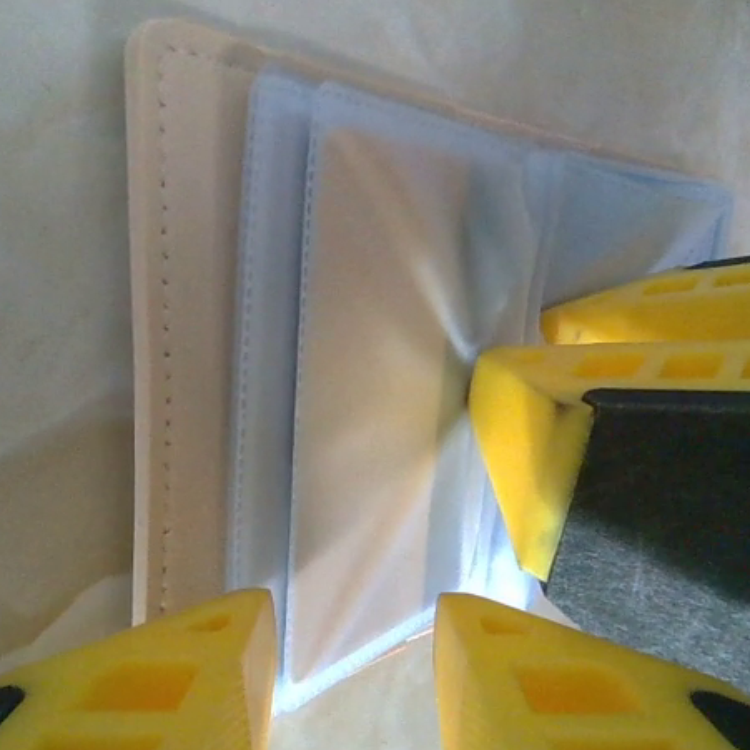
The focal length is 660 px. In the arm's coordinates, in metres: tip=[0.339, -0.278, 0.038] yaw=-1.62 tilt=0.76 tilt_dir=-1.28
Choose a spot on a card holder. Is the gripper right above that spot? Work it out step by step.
Card holder: at (361, 398)
Going straight down, the gripper lands at: (284, 577)
Offset right in the picture ≈ 0.015 m
Offset up in the picture ≈ 0.028 m
Picture right, in the arm's axes = (cos(yaw), sin(yaw)) = (cos(-1.62), sin(-1.62)) = (-0.049, -0.999)
Picture up, in the arm's axes = (-sin(yaw), cos(yaw)) = (0.999, -0.049)
Move = offset right · picture right + offset up · picture up = 0.015 · (-0.049, -0.999) + 0.028 · (0.999, -0.049) = (0.027, -0.016) m
New position = tip + move = (0.339, -0.278) + (0.027, -0.016) = (0.366, -0.294) m
Length of the move = √(0.027² + (-0.016)²) = 0.031 m
Lined up (within 0.02 m)? 0.031 ≥ 0.02, so no
